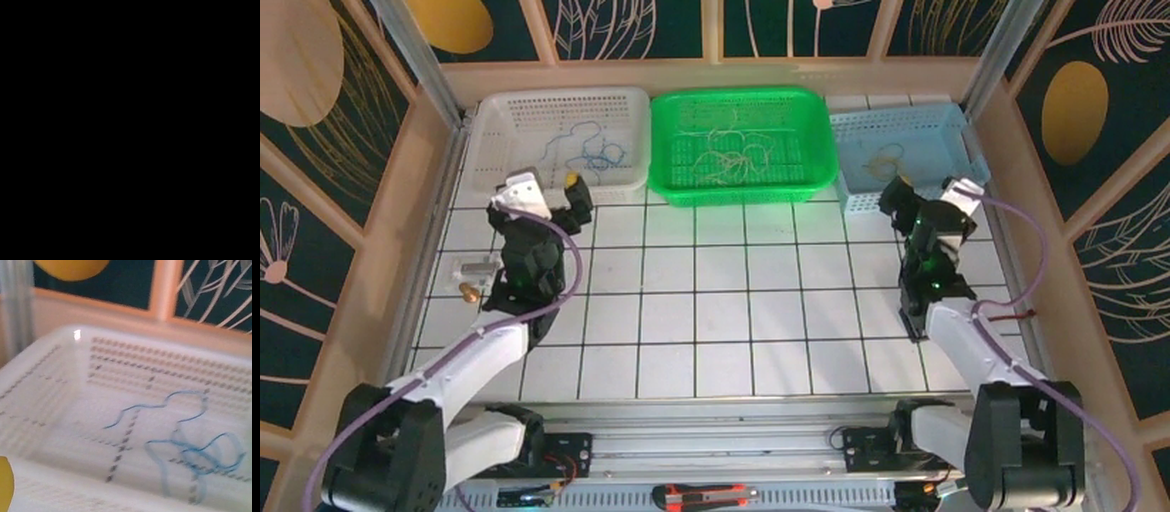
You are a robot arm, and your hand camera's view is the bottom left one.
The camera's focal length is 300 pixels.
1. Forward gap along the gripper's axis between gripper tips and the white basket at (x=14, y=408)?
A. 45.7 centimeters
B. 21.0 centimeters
B.
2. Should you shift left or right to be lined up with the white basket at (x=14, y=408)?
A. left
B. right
A.
